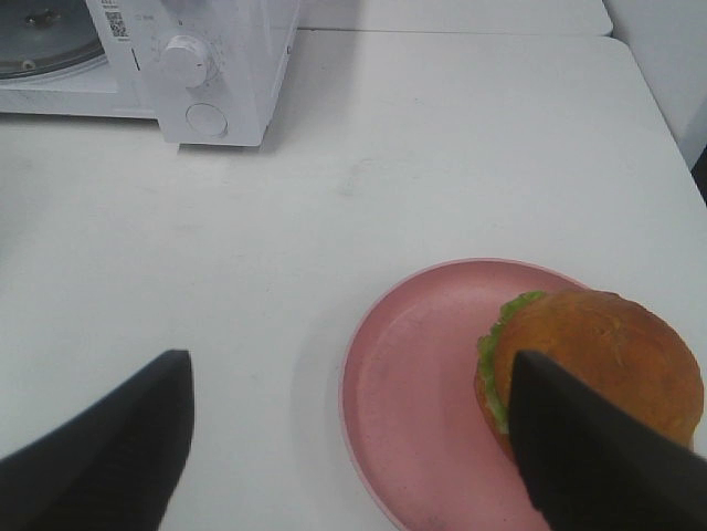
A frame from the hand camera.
Query: left or right to line up w/ the pink plate @ (415, 386)?
Result: Right.
Query: lateral offset of the burger @ (597, 370) from the gripper fingers? I need it in inches.
Result: Right by 4.9 inches.
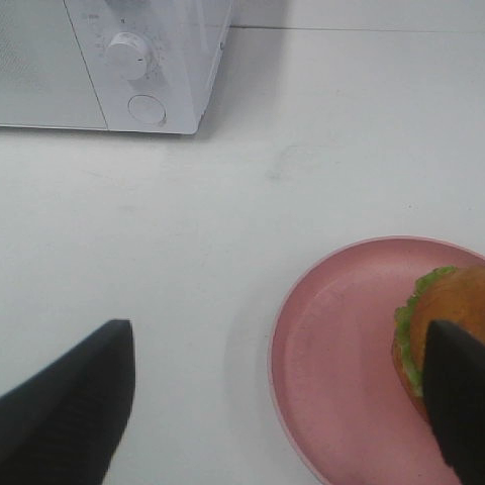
Query: left or right to line up w/ the round pink plate @ (342, 349)?
Result: Right.
